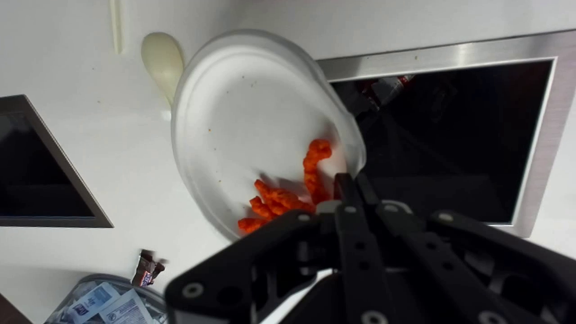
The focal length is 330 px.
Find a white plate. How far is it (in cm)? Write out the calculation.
Pixel: (258, 105)
Edges: (210, 41), (289, 189)
Apparent span = sqrt((289 - 210)^2 + (189 - 41)^2) = 168 px
Physical span: about 9.7 cm
Depth = focal length * physical span / apparent span = 330 * 9.7 / 168 = 19.1 cm
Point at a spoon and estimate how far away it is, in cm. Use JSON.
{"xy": [160, 51], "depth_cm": 26.8}
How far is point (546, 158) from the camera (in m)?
0.26
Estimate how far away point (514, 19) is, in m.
0.21
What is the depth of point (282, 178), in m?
0.21
